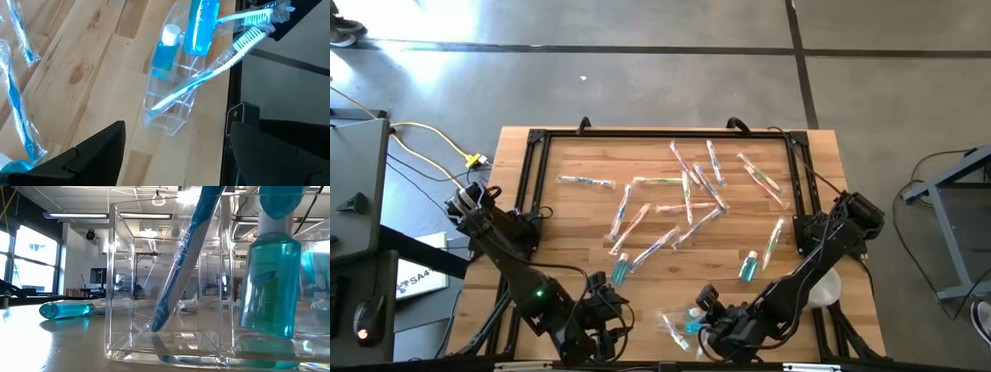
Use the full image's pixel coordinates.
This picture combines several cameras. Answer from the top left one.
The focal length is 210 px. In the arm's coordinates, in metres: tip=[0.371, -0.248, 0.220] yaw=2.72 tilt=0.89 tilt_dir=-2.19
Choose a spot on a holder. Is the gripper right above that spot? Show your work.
Holder: pixel (176, 118)
Spot straight below the gripper: (130, 181)
Error right in the picture ≈ 0.065 m
Error up in the picture ≈ 0.096 m
Picture right, in the arm's axes = (cos(yaw), sin(yaw)) = (cos(2.72), sin(2.72)) = (-0.912, 0.409)
Picture up, in the arm's axes = (-sin(yaw), cos(yaw)) = (-0.409, -0.912)
Move = error right × picture right + error up × picture up = 0.065 × (-0.912, 0.409) + 0.096 × (-0.409, -0.912) = (-0.099, -0.061) m
New position = tip + move = (0.371, -0.248) + (-0.099, -0.061) = (0.272, -0.309) m
Distance to move = √((-0.099)² + (-0.061)²) = 0.116 m
Lined up (within 0.02 m)? 0.116 ≥ 0.02, so no
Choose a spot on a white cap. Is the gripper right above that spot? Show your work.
White cap: pixel (171, 35)
Spot straight below the gripper: (130, 181)
Error right in the picture ≈ 0.025 m
Error up in the picture ≈ 0.155 m
Picture right, in the arm's axes = (cos(yaw), sin(yaw)) = (cos(2.72), sin(2.72)) = (-0.912, 0.409)
Picture up, in the arm's axes = (-sin(yaw), cos(yaw)) = (-0.409, -0.912)
Move = error right × picture right + error up × picture up = 0.025 × (-0.912, 0.409) + 0.155 × (-0.409, -0.912) = (-0.086, -0.131) m
New position = tip + move = (0.371, -0.248) + (-0.086, -0.131) = (0.285, -0.379) m
Distance to move = √((-0.086)² + (-0.131)²) = 0.157 m
Lined up (within 0.02 m)? 0.157 ≥ 0.02, so no
